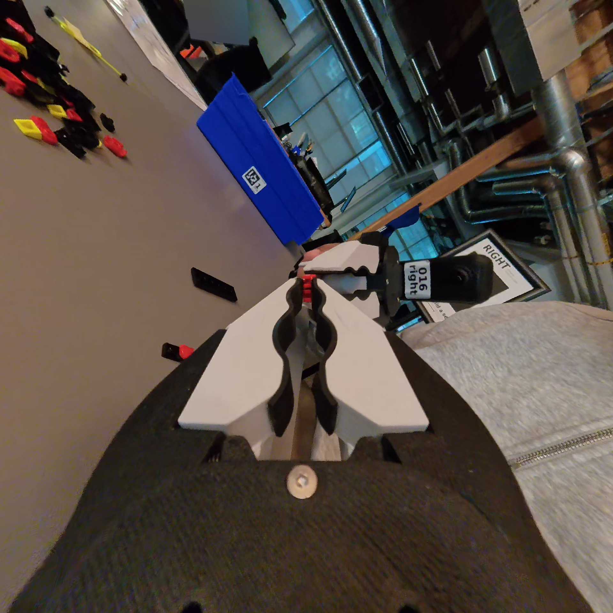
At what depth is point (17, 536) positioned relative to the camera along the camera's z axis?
0.072m

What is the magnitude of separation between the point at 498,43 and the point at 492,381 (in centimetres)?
312.2

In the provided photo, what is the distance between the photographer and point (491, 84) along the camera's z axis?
7.542 ft

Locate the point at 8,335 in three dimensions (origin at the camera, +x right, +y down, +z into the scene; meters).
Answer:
(-0.108, 0.011, 0.093)

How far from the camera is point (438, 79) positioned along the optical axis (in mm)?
3627

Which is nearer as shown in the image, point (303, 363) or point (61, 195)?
point (61, 195)

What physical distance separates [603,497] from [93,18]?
671 millimetres

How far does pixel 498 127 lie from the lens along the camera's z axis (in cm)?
304.0

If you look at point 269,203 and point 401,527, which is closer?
point 401,527

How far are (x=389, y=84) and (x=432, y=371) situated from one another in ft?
19.388

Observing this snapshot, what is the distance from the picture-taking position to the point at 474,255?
227 mm

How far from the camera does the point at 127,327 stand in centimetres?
13.5

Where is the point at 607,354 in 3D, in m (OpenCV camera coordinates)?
(0.284, 0.046, 0.243)

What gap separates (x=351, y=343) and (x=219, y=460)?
0.171ft

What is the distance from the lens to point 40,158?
144mm

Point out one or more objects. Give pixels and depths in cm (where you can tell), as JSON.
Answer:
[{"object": "grey table", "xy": [99, 248], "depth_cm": 14.6}, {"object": "black plate", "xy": [214, 285], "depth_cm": 22.1}, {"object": "small red lego assembly", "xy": [307, 292]}]

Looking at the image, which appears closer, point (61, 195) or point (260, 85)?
point (61, 195)

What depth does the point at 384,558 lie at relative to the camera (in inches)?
1.62
